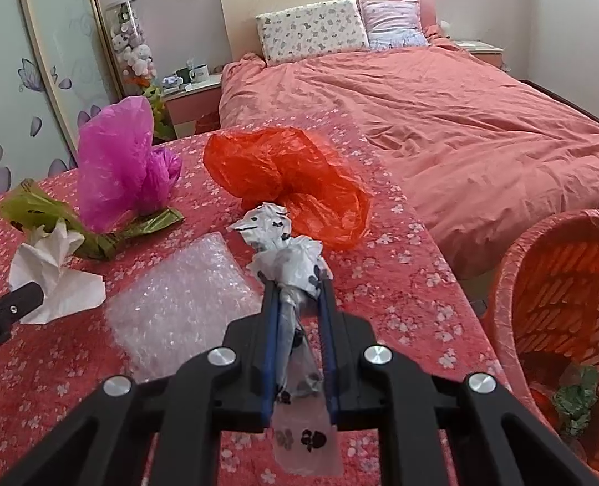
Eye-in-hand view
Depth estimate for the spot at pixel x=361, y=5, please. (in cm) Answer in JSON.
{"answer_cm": 181.9}
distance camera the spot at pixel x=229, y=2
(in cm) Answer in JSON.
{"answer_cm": 178.1}
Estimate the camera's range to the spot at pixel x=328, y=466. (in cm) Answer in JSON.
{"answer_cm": 9.5}
